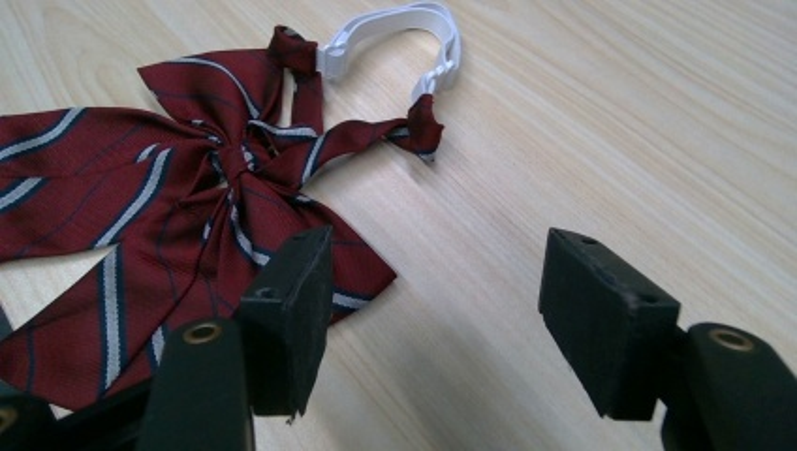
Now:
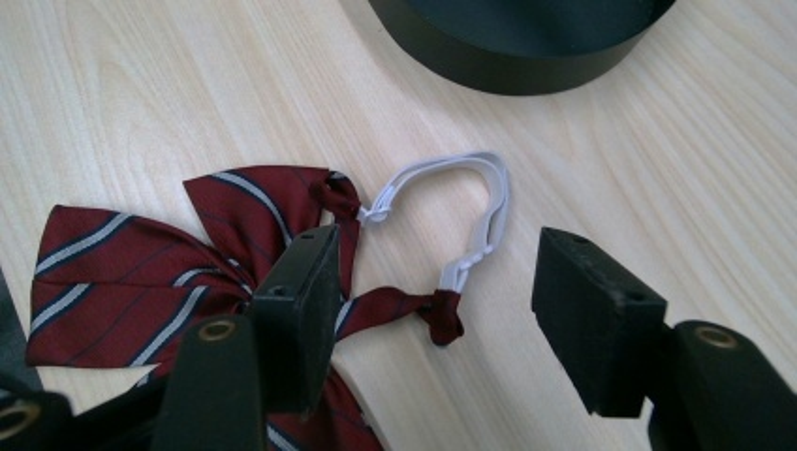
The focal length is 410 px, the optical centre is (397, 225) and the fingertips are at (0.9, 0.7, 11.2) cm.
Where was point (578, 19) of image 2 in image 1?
out of view
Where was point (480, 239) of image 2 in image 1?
[439, 60]
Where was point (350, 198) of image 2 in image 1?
[306, 42]
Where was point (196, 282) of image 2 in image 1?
[160, 149]
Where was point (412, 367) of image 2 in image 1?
[404, 195]
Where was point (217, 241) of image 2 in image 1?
[177, 109]
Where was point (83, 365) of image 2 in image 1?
[40, 254]
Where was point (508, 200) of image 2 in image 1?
[459, 35]
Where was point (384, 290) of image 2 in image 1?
[355, 120]
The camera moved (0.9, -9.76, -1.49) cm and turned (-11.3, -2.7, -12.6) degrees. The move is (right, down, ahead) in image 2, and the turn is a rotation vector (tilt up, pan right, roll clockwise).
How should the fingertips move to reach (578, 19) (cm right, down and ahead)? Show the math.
Match in image 1: out of view, so can't triangulate
Depth ≈ 20.3 cm
Right of the camera = (x - centre x) × depth / focal length = (578 - 397) × 20.3 / 410 = 9.0 cm
Down from the camera = (y - centre y) × depth / focal length = (19 - 225) × 20.3 / 410 = -10.2 cm
Offset = (right, down, depth) - fingertips = (9.0, -10.2, 20.3) - (0.9, 0.7, 11.2) = (8.1, -10.9, 9.1) cm
Would closing now pinch that exact spot? no
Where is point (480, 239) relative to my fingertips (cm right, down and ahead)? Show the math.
Match in image 1: (439, 60)
Lens distortion: small
Without the rotation = (439, 60) rotated by (11.3, 2.7, 12.6) degrees = (513, -27)
Parallax in y = -27 - 239 = -266 px
Pixels from centre = -27 - 225 = -252 px
Depth = (focal length × move down - pixels from centre × move ahead) / parallax = (410 × (-9.76) - (-252) × (-1.49)) / (-266) = (-4001.6 - 375.48) / (-266) = -4377.08 / (-266) = 16.5 cm
Right of the camera = (x - centre x) × depth / focal length = (480 - 397) × 16.5 / 410 = 3.3 cm
Down from the camera = (y - centre y) × depth / focal length = (239 - 225) × 16.5 / 410 = 0.6 cm
Offset = (right, down, depth) - fingertips = (3.3, 0.6, 16.5) - (0.9, 0.7, 11.2) = (2.4, -0.1, 5.3) cm
Would closing now pinch that exact spot? no
